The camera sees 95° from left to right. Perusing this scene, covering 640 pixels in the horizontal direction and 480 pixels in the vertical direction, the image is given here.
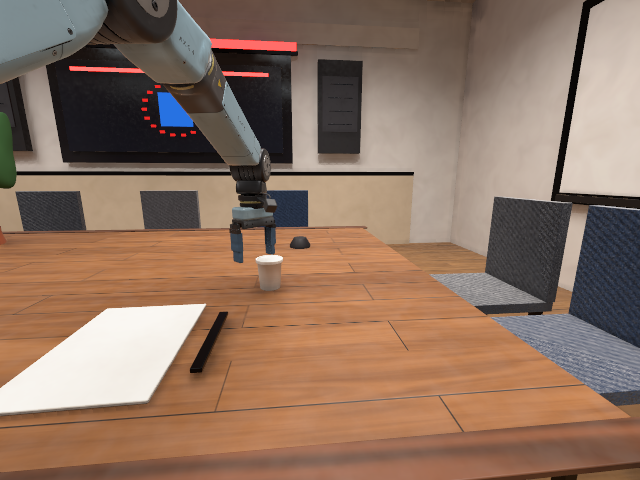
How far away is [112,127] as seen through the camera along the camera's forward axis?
13.398ft

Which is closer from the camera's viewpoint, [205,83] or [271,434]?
[271,434]

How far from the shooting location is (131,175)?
4295 millimetres

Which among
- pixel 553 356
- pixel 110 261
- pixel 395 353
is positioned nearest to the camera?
pixel 395 353

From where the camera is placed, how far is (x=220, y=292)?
85.4 centimetres

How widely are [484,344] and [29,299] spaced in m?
1.15

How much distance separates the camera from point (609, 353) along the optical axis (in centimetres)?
105.2

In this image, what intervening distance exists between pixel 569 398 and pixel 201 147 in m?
4.62

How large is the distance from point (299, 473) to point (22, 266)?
135.0 cm

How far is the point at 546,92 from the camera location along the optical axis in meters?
3.11

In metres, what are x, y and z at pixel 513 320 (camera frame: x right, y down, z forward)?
(0.854, 0.355, 1.294)

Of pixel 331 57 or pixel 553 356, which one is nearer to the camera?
pixel 553 356

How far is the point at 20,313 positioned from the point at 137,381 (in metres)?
0.51

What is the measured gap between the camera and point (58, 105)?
4.00 metres

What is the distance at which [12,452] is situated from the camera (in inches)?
14.07

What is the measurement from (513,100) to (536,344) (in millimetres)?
3577

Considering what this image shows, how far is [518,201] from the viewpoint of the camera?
1.64 metres

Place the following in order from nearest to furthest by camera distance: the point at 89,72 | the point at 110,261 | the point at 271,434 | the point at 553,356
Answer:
the point at 271,434 → the point at 553,356 → the point at 110,261 → the point at 89,72

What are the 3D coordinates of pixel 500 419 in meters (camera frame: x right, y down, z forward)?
(0.250, 0.249, 0.406)

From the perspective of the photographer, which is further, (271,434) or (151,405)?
(151,405)

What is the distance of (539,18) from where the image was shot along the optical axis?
10.425 ft

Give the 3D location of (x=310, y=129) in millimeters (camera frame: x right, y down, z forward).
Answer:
(-144, -1679, 4457)

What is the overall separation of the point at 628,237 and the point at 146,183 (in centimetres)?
500.9
